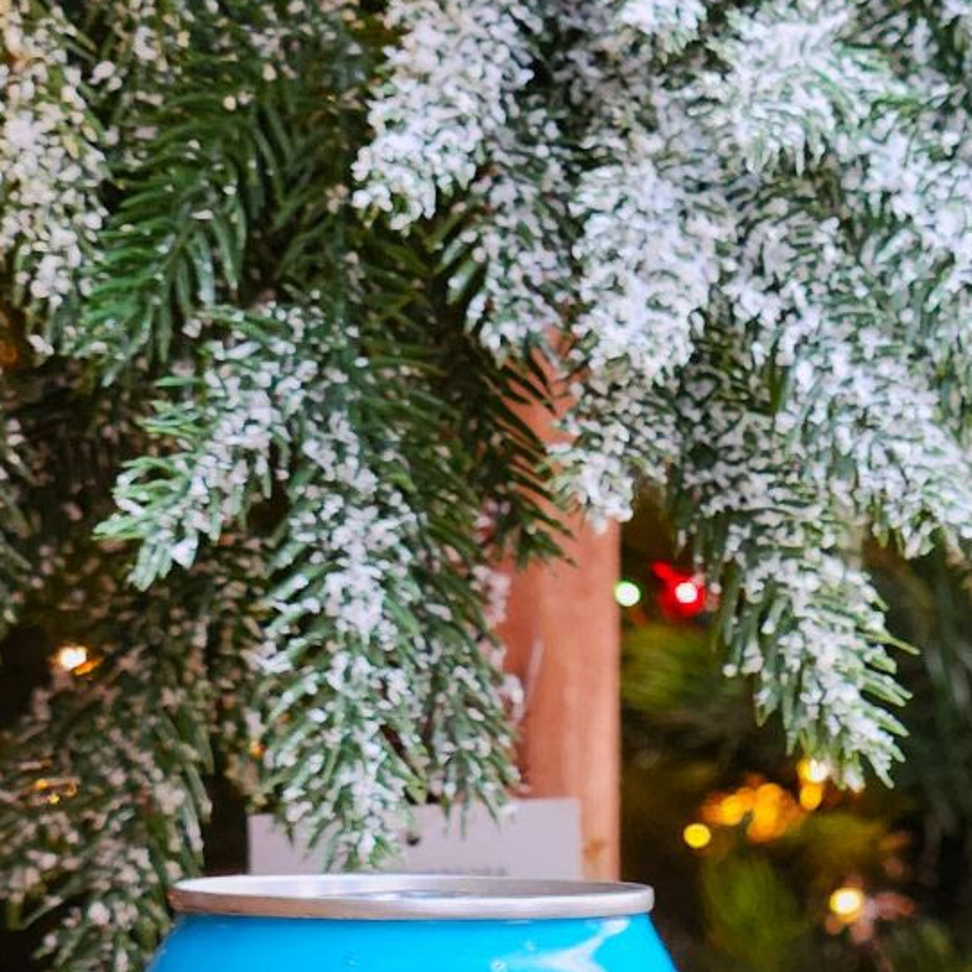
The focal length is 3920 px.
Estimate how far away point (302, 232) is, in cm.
53.0
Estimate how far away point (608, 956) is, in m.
0.435
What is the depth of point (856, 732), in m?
0.515
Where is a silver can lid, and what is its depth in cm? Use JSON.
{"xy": [404, 895], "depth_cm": 44.0}
